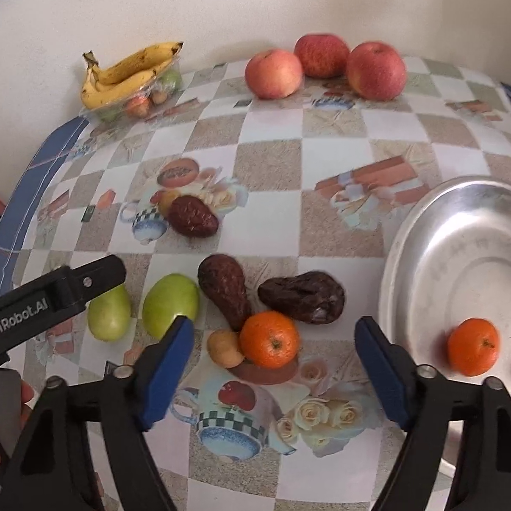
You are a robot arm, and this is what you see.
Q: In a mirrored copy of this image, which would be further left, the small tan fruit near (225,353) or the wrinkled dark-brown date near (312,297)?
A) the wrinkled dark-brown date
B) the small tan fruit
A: A
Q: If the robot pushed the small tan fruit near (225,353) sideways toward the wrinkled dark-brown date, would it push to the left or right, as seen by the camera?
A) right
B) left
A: A
